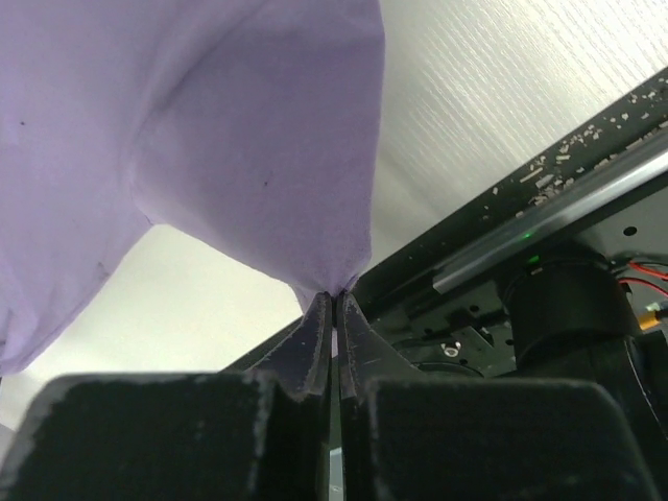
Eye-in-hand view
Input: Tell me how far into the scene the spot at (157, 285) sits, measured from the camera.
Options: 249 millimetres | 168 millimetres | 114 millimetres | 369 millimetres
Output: 369 millimetres
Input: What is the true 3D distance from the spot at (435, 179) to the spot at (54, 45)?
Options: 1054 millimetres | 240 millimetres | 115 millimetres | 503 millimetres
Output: 240 millimetres
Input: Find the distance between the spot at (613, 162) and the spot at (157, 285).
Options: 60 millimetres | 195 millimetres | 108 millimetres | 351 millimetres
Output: 351 millimetres
